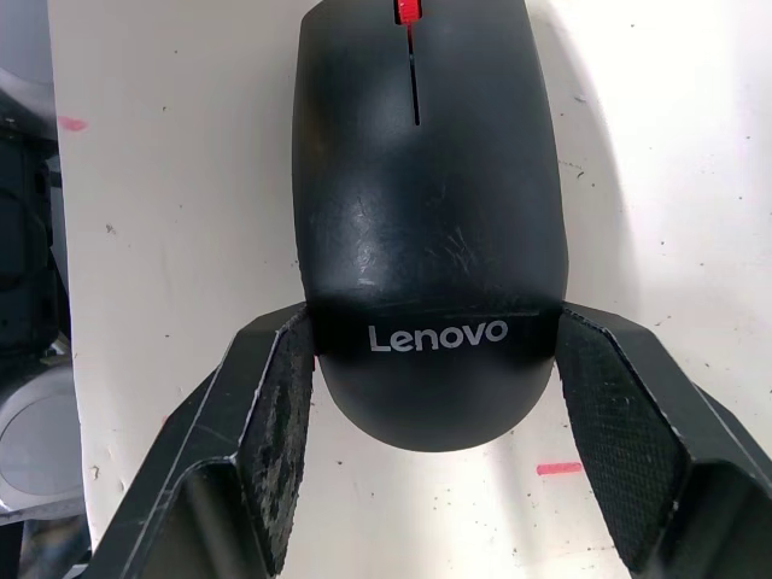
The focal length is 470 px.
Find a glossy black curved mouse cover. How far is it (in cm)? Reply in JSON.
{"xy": [430, 232], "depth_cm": 8.6}
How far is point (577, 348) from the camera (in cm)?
8.3
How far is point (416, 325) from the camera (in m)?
0.085
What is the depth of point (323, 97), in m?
0.098
